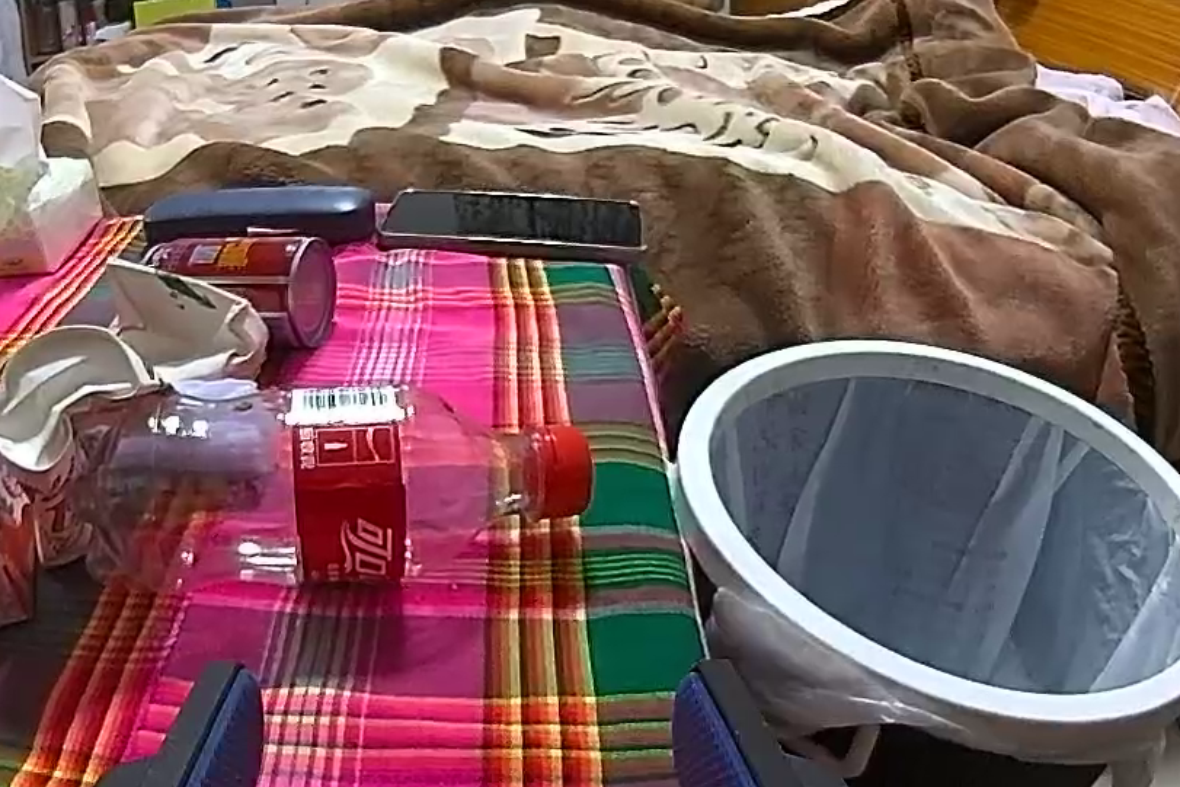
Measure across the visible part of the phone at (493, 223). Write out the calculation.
Real size ≈ 15.7 cm
Edges: (384, 217), (643, 232)
Apparent size = sqrt((643 - 384)^2 + (232 - 217)^2) = 259 px
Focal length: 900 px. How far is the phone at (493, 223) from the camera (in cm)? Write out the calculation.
Depth = focal length * real size / apparent size = 900 * 15.7 / 259 = 54.6 cm
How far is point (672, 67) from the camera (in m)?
1.25
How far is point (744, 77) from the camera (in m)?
1.25
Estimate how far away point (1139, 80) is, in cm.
112.5
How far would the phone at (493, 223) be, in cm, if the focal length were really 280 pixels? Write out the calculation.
Depth = focal length * real size / apparent size = 280 * 15.7 / 259 = 17.0 cm
